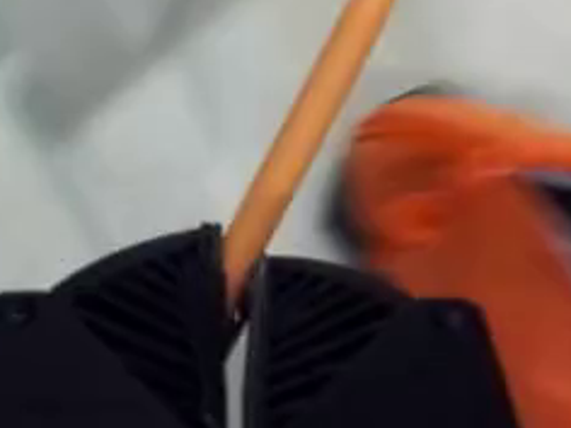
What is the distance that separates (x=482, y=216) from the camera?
0.30 meters

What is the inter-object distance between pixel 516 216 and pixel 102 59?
0.589 ft

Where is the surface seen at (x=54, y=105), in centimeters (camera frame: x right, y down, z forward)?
(-9.7, -4.5, 36.2)

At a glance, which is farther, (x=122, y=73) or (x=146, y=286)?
(x=122, y=73)

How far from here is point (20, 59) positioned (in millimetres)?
361

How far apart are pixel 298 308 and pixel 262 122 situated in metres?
0.22

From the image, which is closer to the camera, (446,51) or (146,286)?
(146,286)

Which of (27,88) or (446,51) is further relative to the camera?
(446,51)

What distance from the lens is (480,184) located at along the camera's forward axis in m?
0.29

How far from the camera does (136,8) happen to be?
369mm

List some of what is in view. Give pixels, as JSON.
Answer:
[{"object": "orange pen", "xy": [310, 136]}]

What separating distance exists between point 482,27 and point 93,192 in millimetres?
183

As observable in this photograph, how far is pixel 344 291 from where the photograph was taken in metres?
0.17

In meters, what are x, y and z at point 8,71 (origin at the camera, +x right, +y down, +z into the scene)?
(-0.116, -0.060, 0.360)

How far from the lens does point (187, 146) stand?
1.212ft

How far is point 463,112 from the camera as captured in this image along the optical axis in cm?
32.8

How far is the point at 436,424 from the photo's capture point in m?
0.13
